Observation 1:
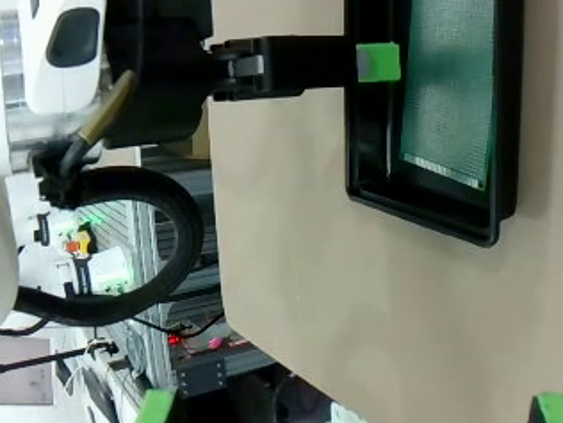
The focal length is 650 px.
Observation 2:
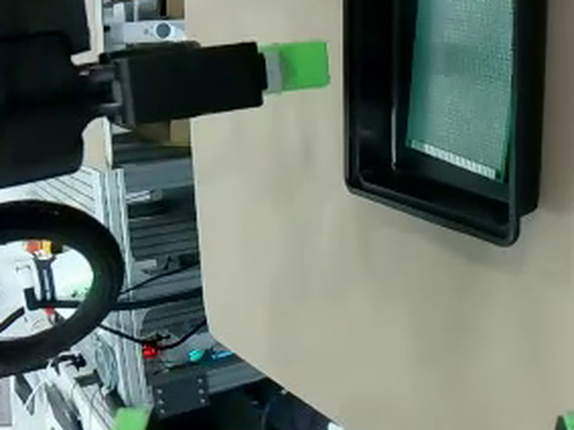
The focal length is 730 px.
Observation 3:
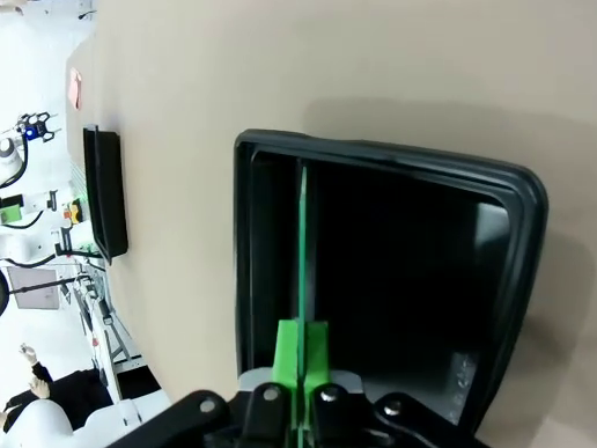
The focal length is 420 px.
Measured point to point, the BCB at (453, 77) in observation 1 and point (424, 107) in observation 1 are 1.3 inches apart.
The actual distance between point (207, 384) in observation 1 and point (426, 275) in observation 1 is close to 58.0 inches.
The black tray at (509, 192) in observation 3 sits 3.6 inches from the camera.
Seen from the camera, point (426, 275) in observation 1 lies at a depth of 16.2 inches.
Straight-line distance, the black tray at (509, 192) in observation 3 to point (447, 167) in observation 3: 0.7 inches.
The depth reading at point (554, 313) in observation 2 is 13.3 inches.
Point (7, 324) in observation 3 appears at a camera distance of 95.5 inches.
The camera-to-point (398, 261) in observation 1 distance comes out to 17.2 inches.
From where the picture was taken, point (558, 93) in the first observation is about 11.8 inches away.
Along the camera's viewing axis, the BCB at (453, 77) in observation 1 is 14.3 inches out.
